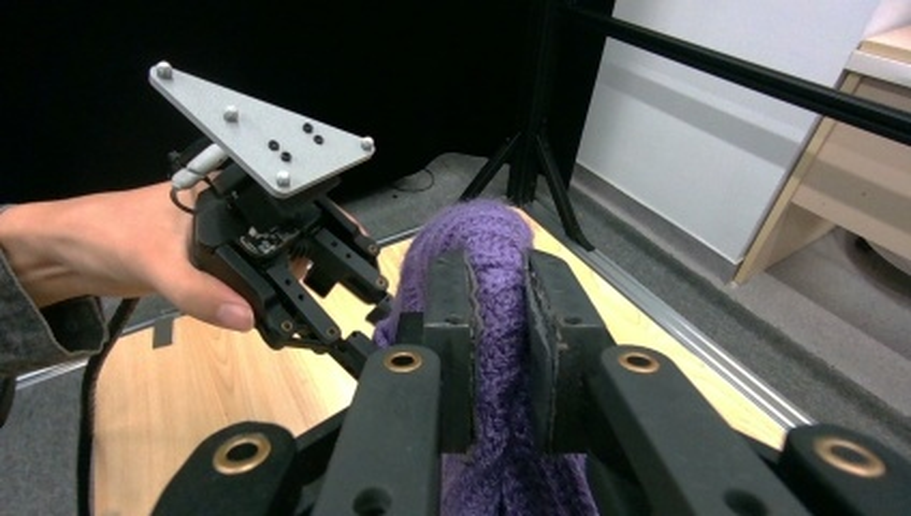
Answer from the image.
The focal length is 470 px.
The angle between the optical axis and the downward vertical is 51°.
